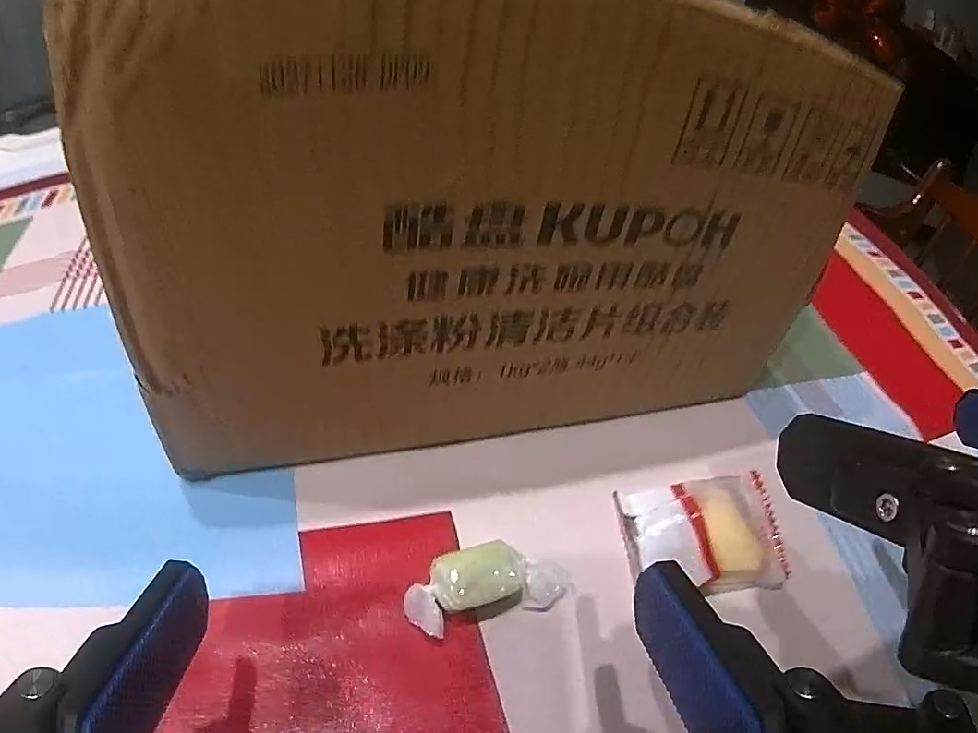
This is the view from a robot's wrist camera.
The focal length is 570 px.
Looking from the pale green candy in the image, is the cardboard box located at x=394, y=197 up or down? up
Is the pale green candy narrower than a width of 3 centimetres? (Y/N) Y
